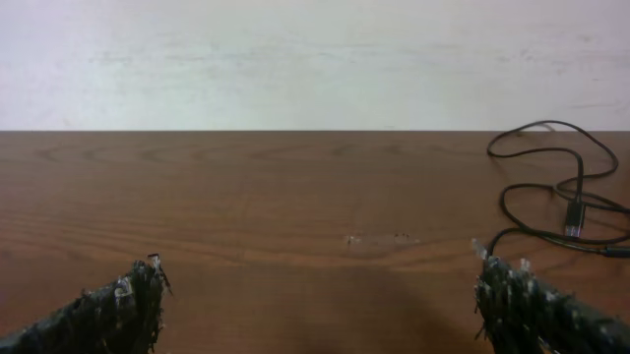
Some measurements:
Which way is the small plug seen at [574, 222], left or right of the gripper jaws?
right
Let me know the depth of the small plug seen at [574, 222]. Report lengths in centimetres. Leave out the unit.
36.6
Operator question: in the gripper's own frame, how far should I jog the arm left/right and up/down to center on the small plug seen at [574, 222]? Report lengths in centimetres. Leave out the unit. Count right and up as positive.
(30.2, -13.1)
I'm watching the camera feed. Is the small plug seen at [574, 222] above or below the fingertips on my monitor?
above
